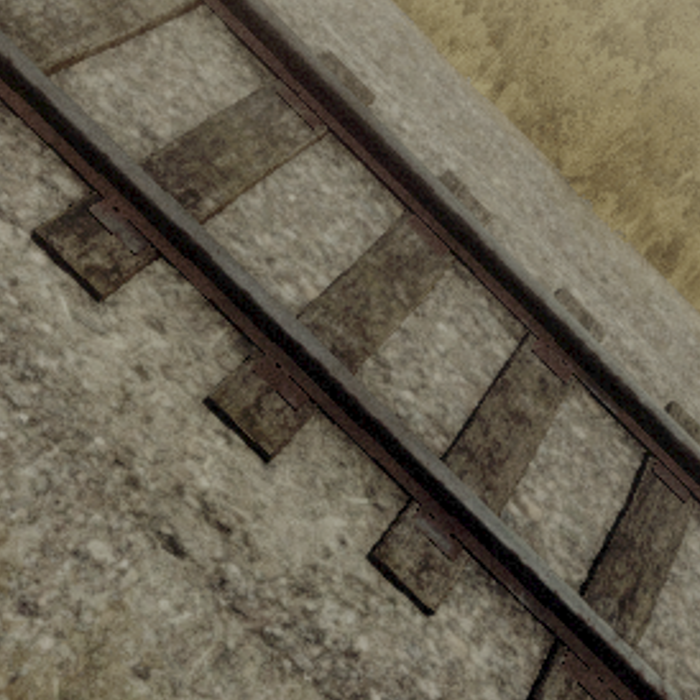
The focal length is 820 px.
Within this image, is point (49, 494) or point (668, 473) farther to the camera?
point (668, 473)

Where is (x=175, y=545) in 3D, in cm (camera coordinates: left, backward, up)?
(72, -323, -81)

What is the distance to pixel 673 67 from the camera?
8457 mm

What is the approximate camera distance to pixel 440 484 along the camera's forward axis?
12.1 ft

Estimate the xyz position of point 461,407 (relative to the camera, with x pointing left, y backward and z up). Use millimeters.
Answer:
(-568, -4359, -329)

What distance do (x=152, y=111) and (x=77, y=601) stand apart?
2524 mm

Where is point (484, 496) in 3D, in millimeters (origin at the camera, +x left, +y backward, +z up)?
(-650, -4018, -740)

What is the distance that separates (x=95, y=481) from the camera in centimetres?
322

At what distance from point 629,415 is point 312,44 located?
2.88m

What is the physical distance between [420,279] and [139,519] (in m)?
2.14

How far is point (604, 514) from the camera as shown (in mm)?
4500

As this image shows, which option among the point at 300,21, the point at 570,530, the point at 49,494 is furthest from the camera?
the point at 300,21

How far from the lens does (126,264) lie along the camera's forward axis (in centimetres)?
364

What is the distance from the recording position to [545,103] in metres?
7.45

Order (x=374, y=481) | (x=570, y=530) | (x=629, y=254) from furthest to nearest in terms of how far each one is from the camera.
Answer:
(x=629, y=254)
(x=570, y=530)
(x=374, y=481)

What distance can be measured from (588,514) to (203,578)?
7.34 ft

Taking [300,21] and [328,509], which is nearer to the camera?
[328,509]

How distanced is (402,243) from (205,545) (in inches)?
85.0

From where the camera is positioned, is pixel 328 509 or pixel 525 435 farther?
pixel 525 435

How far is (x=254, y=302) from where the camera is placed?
12.1 feet

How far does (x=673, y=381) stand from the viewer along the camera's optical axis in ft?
18.2

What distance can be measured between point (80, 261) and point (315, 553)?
159 cm

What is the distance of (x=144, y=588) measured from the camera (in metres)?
3.07
